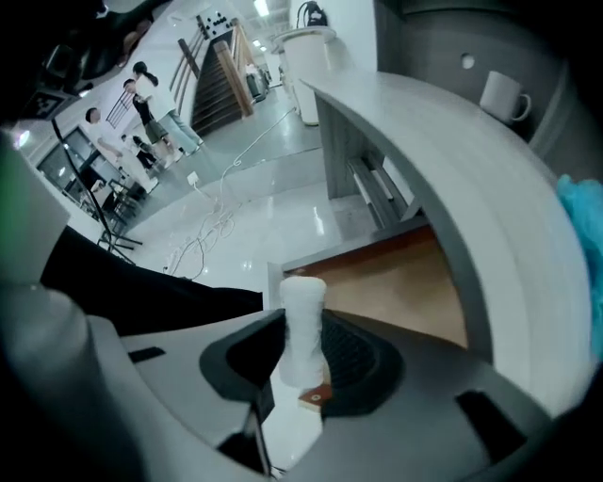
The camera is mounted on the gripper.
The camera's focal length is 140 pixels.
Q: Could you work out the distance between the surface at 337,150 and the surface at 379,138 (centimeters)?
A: ~74.6 cm.
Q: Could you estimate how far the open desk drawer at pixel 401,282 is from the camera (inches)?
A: ~5.5 in.
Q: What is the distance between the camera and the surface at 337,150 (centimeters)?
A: ~66.7 cm.
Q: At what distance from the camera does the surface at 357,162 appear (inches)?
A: ~27.5 in.
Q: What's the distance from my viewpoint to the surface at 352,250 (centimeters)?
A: ~15.3 cm.
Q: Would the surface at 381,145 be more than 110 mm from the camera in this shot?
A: No.
